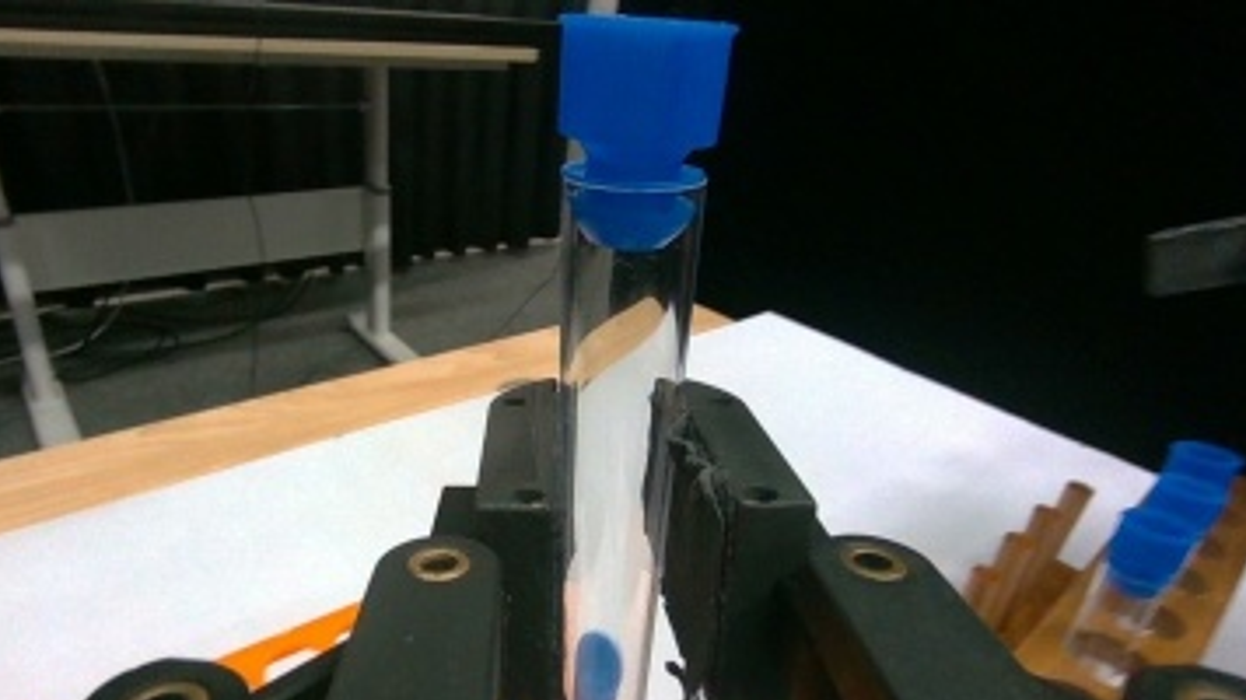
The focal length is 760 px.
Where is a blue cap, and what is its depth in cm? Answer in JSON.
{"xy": [1142, 558], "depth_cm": 18.9}
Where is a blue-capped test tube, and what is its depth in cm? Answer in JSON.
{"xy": [645, 64], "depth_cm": 5.8}
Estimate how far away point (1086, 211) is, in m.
0.824
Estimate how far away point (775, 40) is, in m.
1.143
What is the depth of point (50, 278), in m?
1.487
